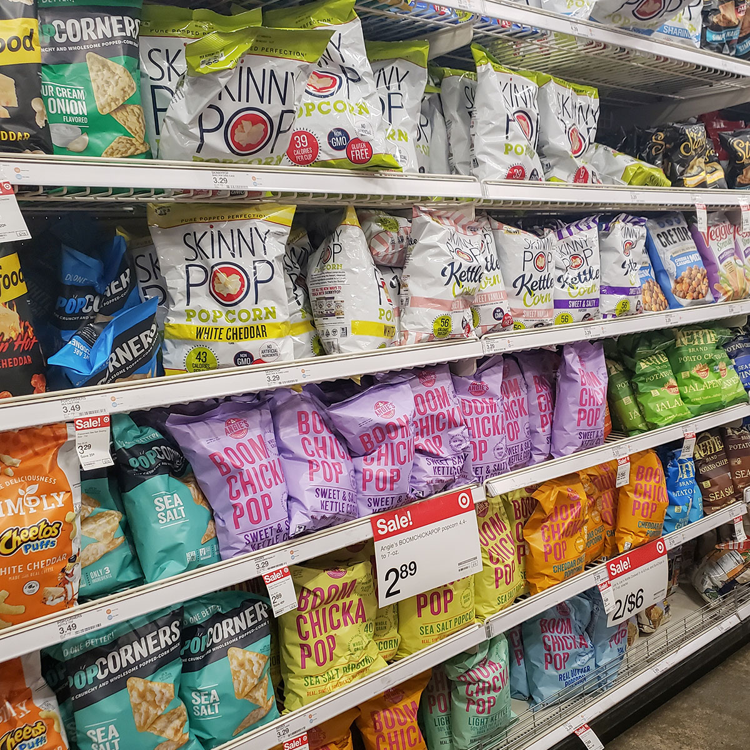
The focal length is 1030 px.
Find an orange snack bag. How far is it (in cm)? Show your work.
Pixel: (556, 532)
Endpoints: (543, 589), (569, 474)
Size in the image = √((569 − 543)² + (589 − 474)²) = 118 px
Real size ≈ 24.0 cm
Distance = focal length × real size / size in the image = 1030 × 24.0 / 118 = 209.5 cm
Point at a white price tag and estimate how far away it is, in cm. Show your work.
Pixel: (425, 545)
Endpoints: (377, 581), (473, 510)
Size in the image = √((473 − 377)² + (581 − 510)²) = 119 px
Real size ≈ 21.5 cm
Distance = focal length × real size / size in the image = 1030 × 21.5 / 119 = 186.1 cm
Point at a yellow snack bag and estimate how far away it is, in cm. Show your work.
Pixel: (329, 629)
Endpoints: (306, 704), (345, 562)
Size in the image = √((345 − 306)² + (704 − 562)²) = 147 px
Real size ≈ 25.5 cm
Distance = focal length × real size / size in the image = 1030 × 25.5 / 147 = 178.7 cm
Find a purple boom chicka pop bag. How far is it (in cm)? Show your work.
Pixel: (311, 464)
Endpoints: (290, 390), (329, 525)
Size in the image = √((329 − 290)² + (525 − 390)²) = 141 px
Real size ≈ 23.7 cm
Distance = focal length × real size / size in the image = 1030 × 23.7 / 141 = 173.1 cm
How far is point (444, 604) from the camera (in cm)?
192.1
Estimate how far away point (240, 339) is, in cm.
164.7
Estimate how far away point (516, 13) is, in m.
1.832
